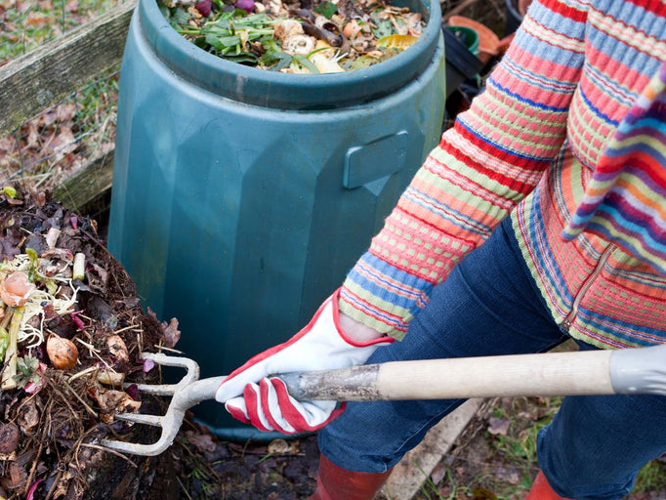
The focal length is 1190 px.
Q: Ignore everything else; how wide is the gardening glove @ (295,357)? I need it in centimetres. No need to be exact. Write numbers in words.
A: eleven centimetres
